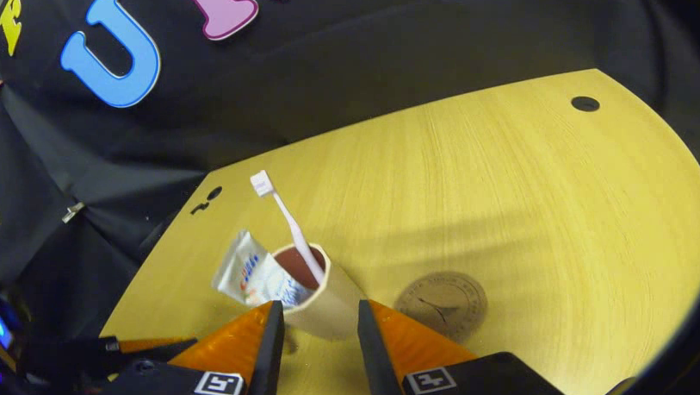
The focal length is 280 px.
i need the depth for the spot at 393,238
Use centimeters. 32.4 centimeters
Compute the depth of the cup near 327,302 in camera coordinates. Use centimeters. 20.0 centimeters
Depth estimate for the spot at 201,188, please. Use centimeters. 74.3 centimeters
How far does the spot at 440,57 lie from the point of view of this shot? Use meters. 0.419 meters
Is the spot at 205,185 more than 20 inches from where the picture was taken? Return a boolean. True
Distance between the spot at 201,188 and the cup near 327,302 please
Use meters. 0.702 meters
